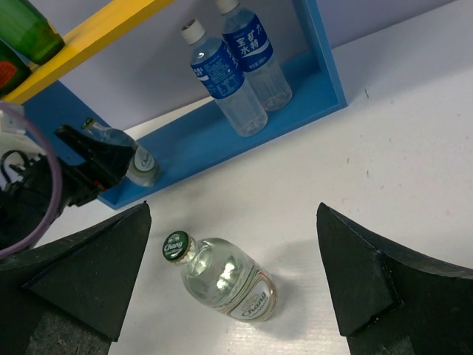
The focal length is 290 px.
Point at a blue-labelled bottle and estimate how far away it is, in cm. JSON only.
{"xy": [214, 64], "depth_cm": 42.2}
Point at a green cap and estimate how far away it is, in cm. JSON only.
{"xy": [176, 244], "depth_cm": 24.4}
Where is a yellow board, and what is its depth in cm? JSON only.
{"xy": [122, 15], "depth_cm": 38.1}
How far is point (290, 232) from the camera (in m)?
0.395
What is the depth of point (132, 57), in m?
0.658
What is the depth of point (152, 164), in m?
0.570
